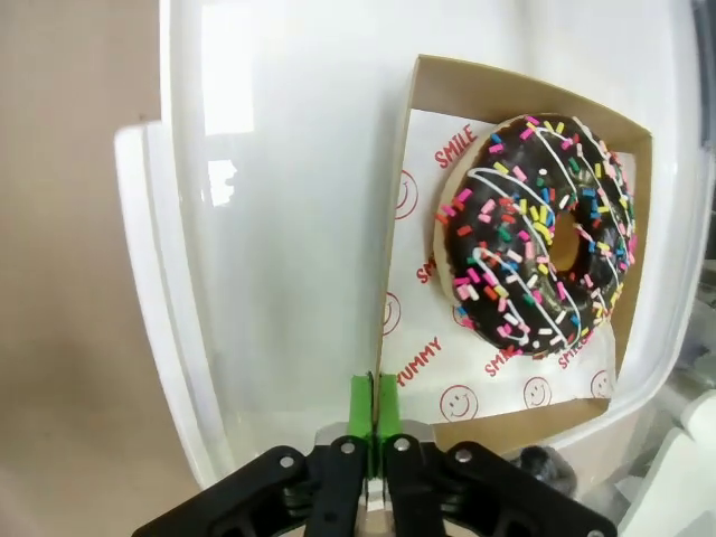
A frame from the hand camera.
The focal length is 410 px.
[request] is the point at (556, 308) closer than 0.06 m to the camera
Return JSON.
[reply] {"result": false}
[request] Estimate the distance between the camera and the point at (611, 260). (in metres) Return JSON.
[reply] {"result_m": 0.146}
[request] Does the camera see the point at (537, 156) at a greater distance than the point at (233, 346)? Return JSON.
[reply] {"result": false}
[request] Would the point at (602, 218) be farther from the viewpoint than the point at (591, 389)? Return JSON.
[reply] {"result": false}
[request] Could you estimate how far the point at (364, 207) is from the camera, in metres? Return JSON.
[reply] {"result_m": 0.147}
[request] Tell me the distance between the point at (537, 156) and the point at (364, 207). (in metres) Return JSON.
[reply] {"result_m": 0.065}
